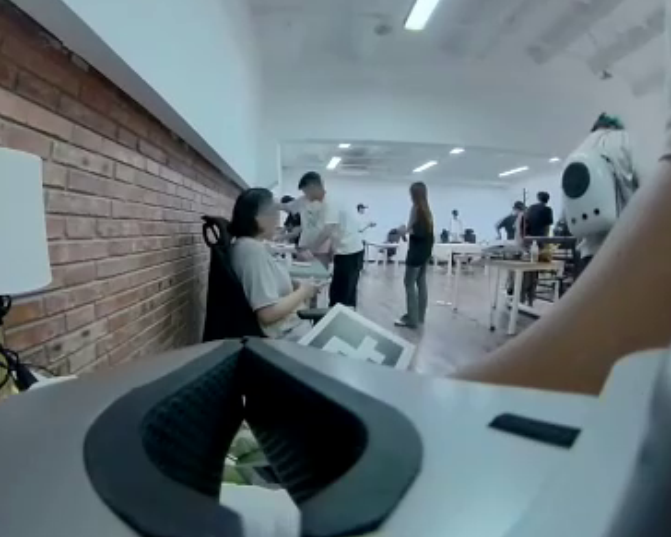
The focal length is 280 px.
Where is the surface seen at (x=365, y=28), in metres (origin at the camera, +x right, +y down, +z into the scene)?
(0.472, -2.312, 2.222)

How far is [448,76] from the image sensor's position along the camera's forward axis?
3036mm

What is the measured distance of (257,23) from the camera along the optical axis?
1.893 metres

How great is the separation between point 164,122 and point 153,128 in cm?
5.1

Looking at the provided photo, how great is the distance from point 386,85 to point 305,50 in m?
1.040

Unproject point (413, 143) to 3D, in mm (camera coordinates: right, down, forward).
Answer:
(991, -1431, 3182)

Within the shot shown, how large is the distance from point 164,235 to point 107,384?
3.607 feet

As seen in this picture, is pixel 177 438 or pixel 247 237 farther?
pixel 247 237

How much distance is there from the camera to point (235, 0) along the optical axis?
46.05 inches

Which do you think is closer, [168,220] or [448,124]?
[168,220]

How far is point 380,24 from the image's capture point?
200.6 cm

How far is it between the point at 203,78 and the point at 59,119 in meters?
0.719

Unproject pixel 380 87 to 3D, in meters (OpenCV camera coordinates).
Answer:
(0.645, -2.055, 2.925)

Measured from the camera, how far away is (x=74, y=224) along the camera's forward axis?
0.451 m

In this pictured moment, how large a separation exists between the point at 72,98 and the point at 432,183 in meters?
5.883

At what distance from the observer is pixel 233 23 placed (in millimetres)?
1204

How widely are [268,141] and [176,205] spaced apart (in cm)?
214.1

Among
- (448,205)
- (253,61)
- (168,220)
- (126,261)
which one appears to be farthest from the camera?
(448,205)

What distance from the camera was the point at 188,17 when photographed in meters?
0.632

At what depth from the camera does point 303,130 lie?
2.896 meters

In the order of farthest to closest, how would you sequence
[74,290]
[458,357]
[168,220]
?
1. [458,357]
2. [168,220]
3. [74,290]

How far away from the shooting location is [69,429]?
4.3 cm
